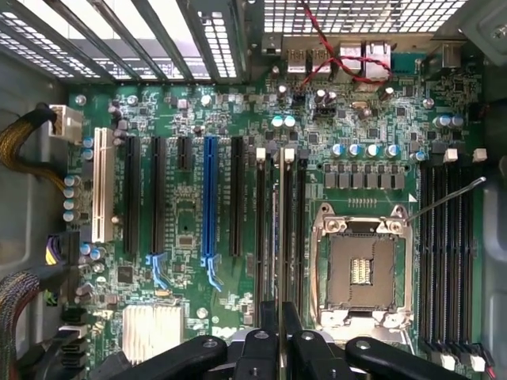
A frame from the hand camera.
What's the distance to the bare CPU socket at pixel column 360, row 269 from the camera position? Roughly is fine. 0.24 m
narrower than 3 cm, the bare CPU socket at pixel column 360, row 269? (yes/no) no
